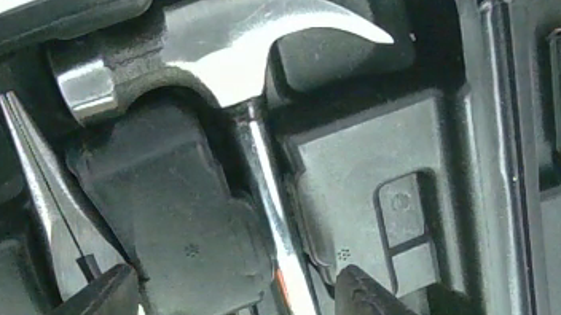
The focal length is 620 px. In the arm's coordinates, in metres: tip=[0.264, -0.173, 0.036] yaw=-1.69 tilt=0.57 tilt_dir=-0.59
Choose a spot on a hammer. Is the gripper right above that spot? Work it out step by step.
Hammer: pixel (207, 42)
Going straight down, the gripper lands at: (230, 274)
Offset right in the picture ≈ -0.005 m
Offset up in the picture ≈ 0.055 m
Picture right, in the arm's axes = (cos(yaw), sin(yaw)) = (cos(-1.69), sin(-1.69)) = (-0.119, -0.993)
Picture up, in the arm's axes = (-sin(yaw), cos(yaw)) = (0.993, -0.119)
Move = offset right * picture right + offset up * picture up = -0.005 * (-0.119, -0.993) + 0.055 * (0.993, -0.119) = (0.055, -0.002) m
Target = tip + move = (0.264, -0.173) + (0.055, -0.002) = (0.319, -0.175) m
Length of the move = sqrt(0.055^2 + (-0.002)^2) = 0.055 m
Lined up (within 0.02 m)? 0.055 >= 0.02, so no
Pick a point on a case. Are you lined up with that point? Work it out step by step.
Case: pixel (424, 183)
Going straight down, the gripper lands at: (230, 274)
Offset right in the picture ≈ 0.051 m
Offset up in the picture ≈ 0.018 m
Picture right, in the arm's axes = (cos(yaw), sin(yaw)) = (cos(-1.69), sin(-1.69)) = (-0.119, -0.993)
Picture up, in the arm's axes = (-sin(yaw), cos(yaw)) = (0.993, -0.119)
Move = offset right * picture right + offset up * picture up = 0.051 * (-0.119, -0.993) + 0.018 * (0.993, -0.119) = (0.012, -0.053) m
Target = tip + move = (0.264, -0.173) + (0.012, -0.053) = (0.276, -0.226) m
Length of the move = sqrt(0.012^2 + (-0.053)^2) = 0.054 m
Lined up (within 0.02 m)? 0.054 >= 0.02, so no
